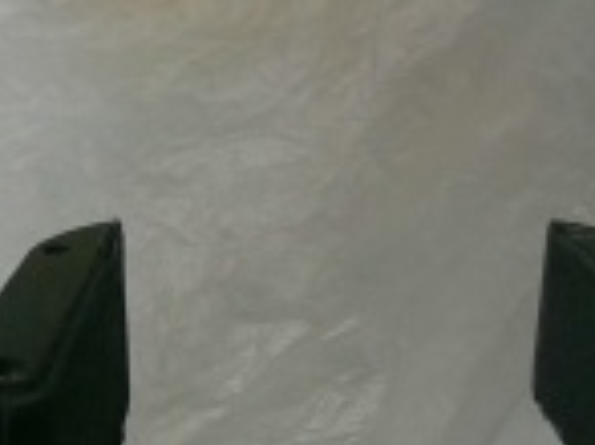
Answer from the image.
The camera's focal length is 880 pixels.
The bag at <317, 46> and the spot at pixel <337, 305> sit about 8.9 cm from each other.
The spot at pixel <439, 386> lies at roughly 20.5 cm from the camera.
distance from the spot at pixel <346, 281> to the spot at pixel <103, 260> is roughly 13.1 cm
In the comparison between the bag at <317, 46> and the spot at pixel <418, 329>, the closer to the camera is the spot at pixel <418, 329>.
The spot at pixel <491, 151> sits 24.0 cm from the camera.
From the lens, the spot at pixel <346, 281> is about 22.2 cm away.
